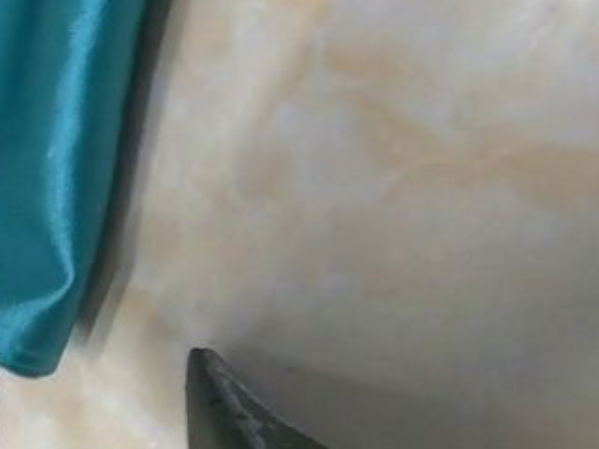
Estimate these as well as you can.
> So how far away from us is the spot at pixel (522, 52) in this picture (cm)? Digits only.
11.2
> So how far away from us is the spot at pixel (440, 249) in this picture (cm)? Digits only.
12.0
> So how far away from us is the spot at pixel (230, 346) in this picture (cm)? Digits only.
14.7
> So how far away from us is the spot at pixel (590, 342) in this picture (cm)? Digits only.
10.8
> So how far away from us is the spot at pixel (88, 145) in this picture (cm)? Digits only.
15.5
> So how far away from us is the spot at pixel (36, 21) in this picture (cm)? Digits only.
16.4
